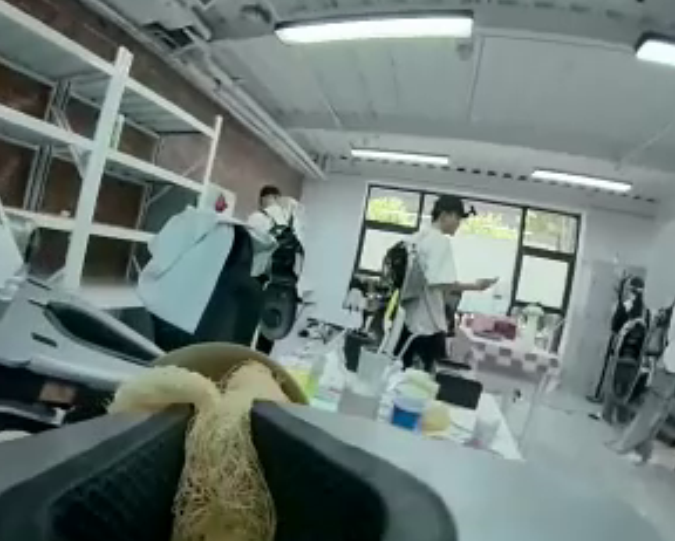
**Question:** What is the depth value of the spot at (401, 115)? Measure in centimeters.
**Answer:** 398.2 cm

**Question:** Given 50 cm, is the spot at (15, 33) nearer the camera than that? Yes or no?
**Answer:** no

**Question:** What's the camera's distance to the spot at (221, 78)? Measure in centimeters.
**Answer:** 269.4 cm

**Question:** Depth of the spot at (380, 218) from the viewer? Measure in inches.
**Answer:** 218.0 in

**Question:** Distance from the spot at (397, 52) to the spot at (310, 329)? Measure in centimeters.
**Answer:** 383.0 cm

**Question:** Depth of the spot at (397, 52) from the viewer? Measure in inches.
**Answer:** 107.7 in

